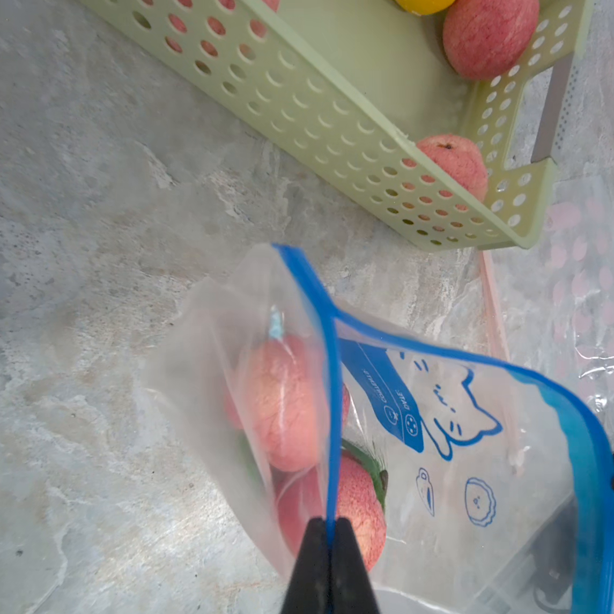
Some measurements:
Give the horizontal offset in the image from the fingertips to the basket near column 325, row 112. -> left by 0.1 inches
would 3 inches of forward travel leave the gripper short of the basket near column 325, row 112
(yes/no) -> yes
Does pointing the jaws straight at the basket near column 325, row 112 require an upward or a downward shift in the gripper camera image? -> up
